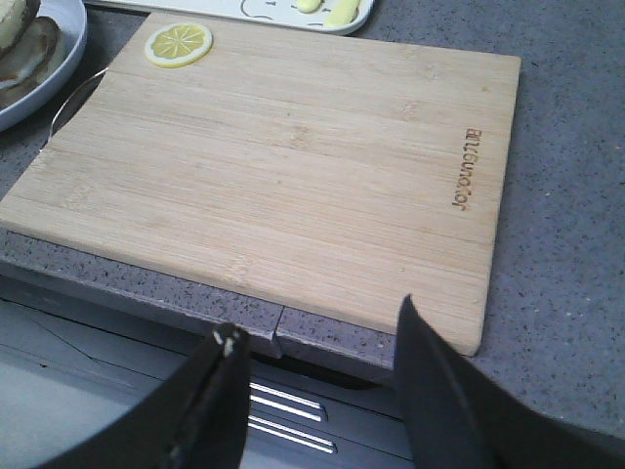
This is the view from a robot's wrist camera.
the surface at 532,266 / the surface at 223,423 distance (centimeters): 25.3
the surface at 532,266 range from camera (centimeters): 29.3
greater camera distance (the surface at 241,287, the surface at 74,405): surface at 74,405
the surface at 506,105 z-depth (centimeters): 34.6
